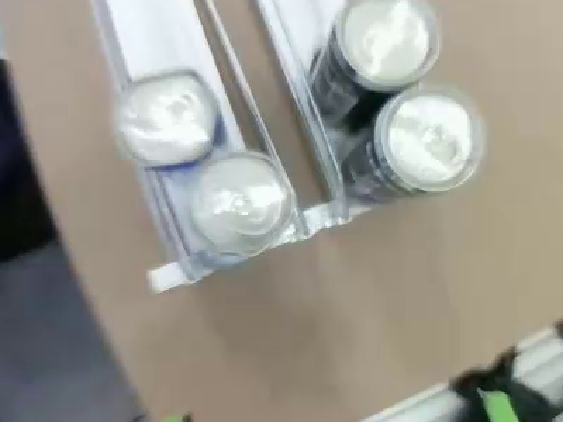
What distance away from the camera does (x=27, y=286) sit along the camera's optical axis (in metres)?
1.272

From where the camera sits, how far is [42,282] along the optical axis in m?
1.274

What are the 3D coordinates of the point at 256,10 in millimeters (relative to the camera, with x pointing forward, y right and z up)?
(390, -22, 162)

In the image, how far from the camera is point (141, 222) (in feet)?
1.251

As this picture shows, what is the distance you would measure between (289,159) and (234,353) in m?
0.155

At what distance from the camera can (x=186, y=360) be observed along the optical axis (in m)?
0.380

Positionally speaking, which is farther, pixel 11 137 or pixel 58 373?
pixel 58 373

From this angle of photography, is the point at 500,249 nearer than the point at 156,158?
No

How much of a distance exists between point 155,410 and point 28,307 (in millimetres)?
1077

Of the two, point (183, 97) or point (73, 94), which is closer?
point (183, 97)

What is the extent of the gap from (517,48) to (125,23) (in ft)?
1.085

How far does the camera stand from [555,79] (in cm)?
40.4

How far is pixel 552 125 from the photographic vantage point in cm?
40.2

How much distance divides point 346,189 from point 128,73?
193 millimetres

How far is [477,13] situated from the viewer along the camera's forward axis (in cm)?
40.3

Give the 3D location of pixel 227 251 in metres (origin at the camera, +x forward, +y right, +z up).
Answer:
(0.244, -0.026, -0.019)

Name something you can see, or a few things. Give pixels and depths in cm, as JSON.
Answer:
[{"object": "dispenser", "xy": [140, 11], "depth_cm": 38.3}]

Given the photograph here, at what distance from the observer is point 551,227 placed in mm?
398
